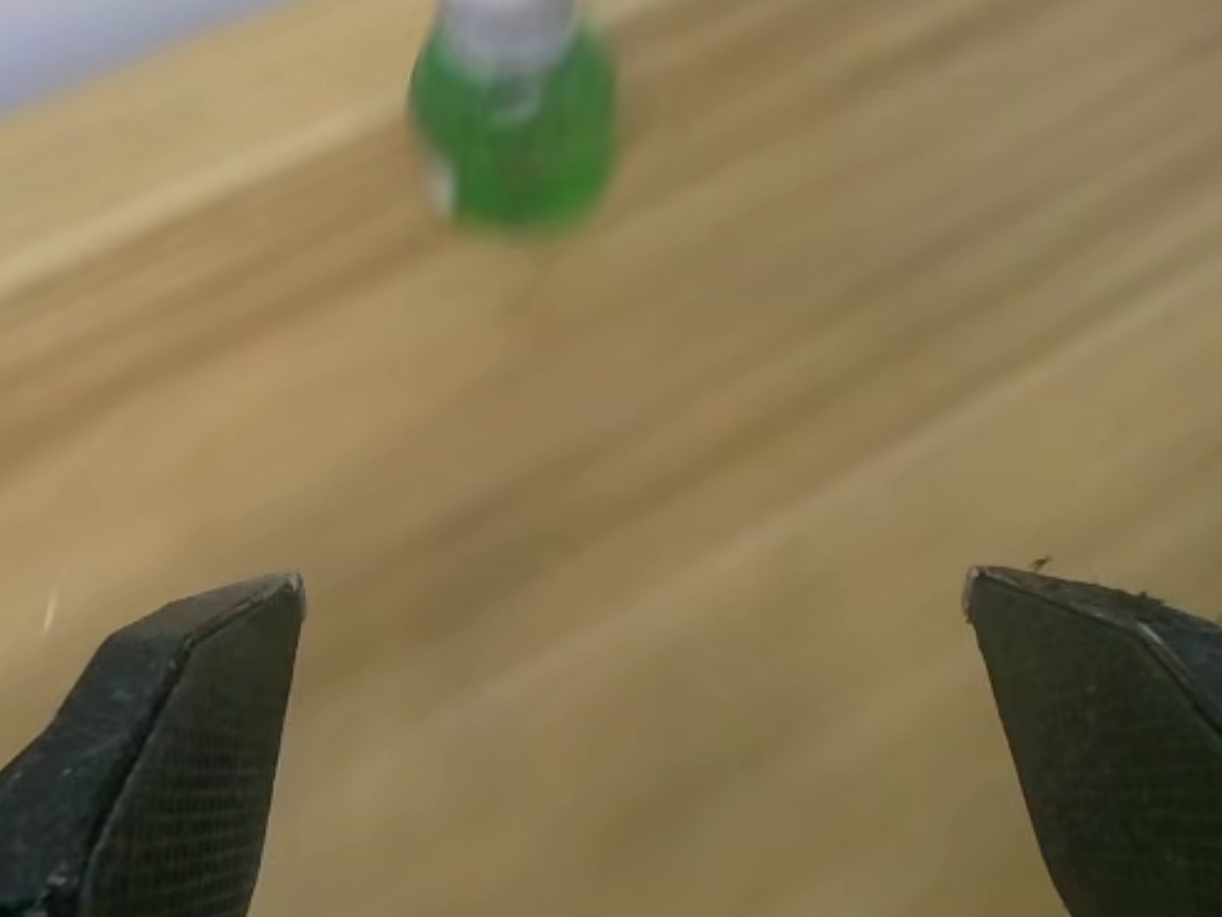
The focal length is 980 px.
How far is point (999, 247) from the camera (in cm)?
21.6
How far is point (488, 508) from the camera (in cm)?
19.6
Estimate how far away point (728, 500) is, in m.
0.193
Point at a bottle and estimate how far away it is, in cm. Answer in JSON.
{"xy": [515, 78], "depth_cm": 18.9}
